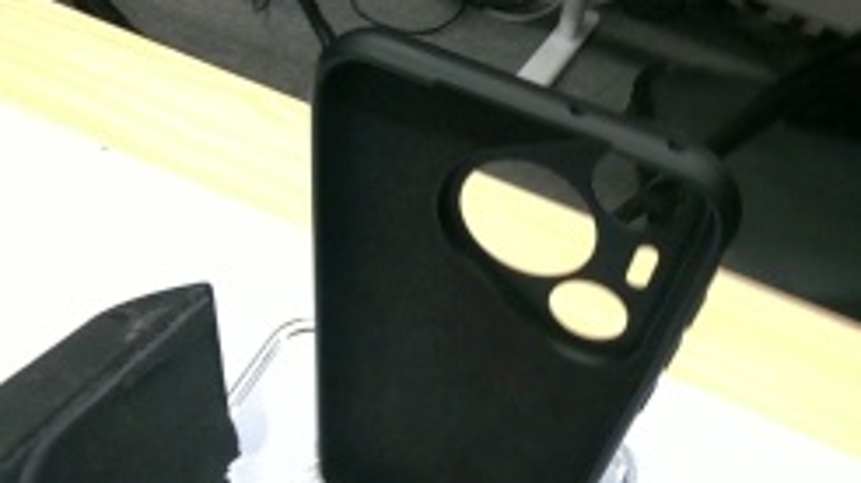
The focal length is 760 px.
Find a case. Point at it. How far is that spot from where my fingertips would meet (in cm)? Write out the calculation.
Where the fingertips would meet: at (587, 319), depth: about 11.2 cm
Case: at (481, 393), depth: about 18.2 cm
Ahead = object depth - fingertip depth = 18.2 - 11.2 = 7.0 cm
Right of the fingertips: about -2.0 cm
Down from the fingertips: about 2.3 cm
Total distance = sqrt(ahead^2 + right^2 + down^2) = sqrt(7.0^2 + (-2.0)^2 + 2.3^2) = 7.6 cm
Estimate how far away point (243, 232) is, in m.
0.313
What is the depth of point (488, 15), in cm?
168.2
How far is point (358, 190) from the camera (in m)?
0.150
